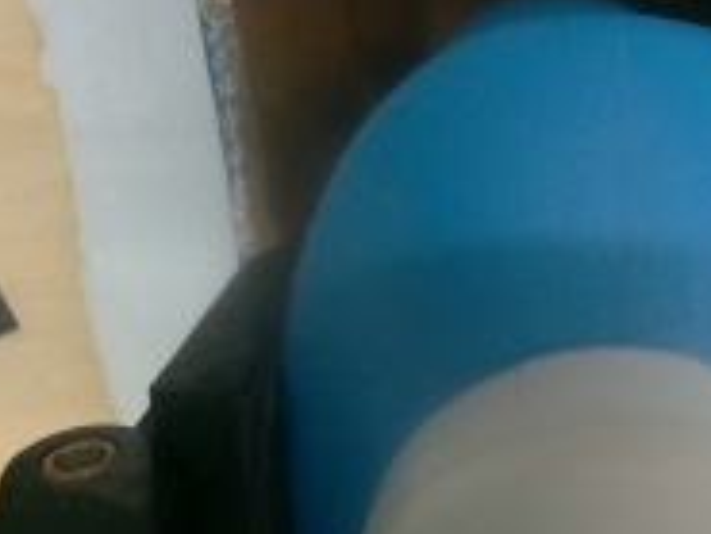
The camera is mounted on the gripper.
The extra depth of the point at column 78, row 255 over the point at column 182, row 455 is 0.26 m.
The estimated distance from the point at column 105, row 374 to the point at column 309, row 389 is 0.29 m.
From the viewpoint of this photo, the point at column 620, row 159 is 0.07 m away.
